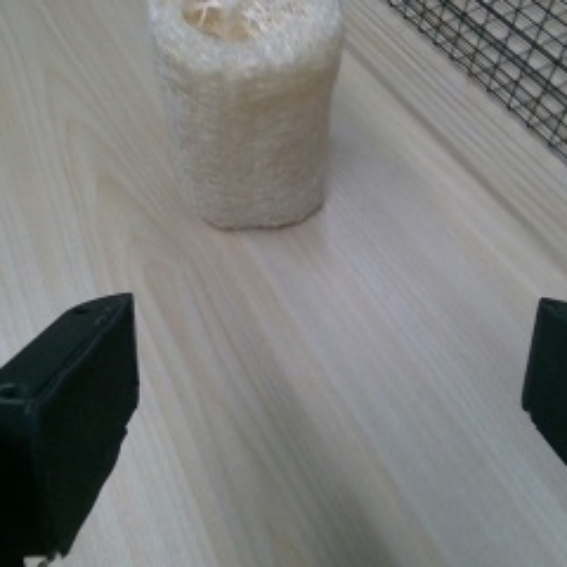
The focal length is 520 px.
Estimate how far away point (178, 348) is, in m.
0.18
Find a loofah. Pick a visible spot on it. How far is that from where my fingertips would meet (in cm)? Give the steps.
Where the fingertips would meet: pixel (320, 313), depth ≈ 11.2 cm
Loofah: pixel (249, 53), depth ≈ 14.4 cm
Forward = object depth − fingertip depth = 14.4 − 11.2 = 3.2 cm
Right of the fingertips ≈ -1.8 cm
Down from the fingertips ≈ -7.1 cm
Straight-line distance = √(forward² + right² + down²) = √(3.2² + (-1.8)² + (-7.1)²) = 8.0 cm
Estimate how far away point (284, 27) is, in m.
0.15
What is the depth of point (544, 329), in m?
0.09
